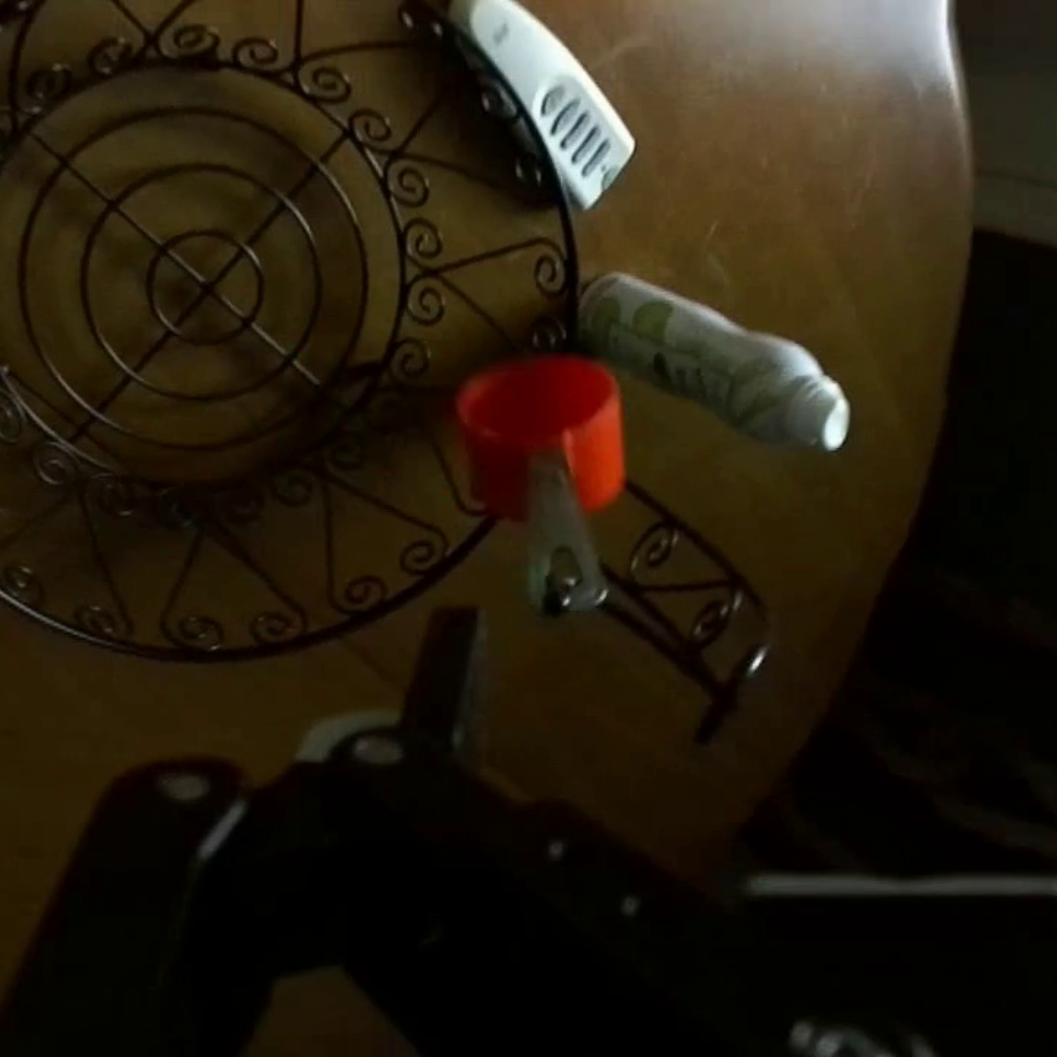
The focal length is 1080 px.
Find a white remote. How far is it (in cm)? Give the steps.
Location: (589, 141)
Endpoints: (521, 104), (581, 64)
Size in the image = √((581 - 521)² + (104 - 64)²) = 72 px
Real size ≈ 3.9 cm
Depth = focal length × real size / size in the image = 1080 × 3.9 / 72 = 58.5 cm
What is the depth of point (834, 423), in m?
0.539
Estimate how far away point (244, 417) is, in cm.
57.0
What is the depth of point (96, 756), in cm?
61.8
